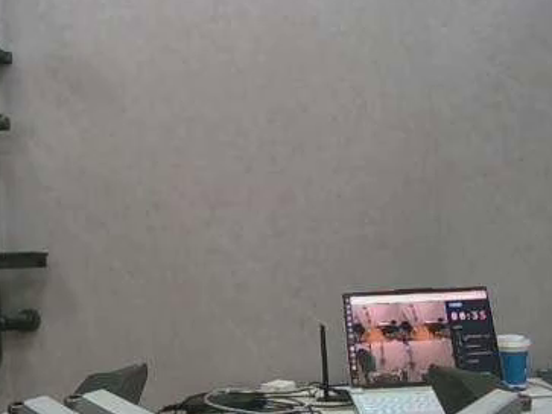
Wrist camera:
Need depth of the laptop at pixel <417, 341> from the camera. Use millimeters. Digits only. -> 1368
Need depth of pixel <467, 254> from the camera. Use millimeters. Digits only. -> 1598
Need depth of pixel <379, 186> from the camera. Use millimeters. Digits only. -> 1612
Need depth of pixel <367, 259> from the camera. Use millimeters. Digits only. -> 1595
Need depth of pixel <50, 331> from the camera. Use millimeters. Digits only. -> 1572
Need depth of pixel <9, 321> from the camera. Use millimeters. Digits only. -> 1524
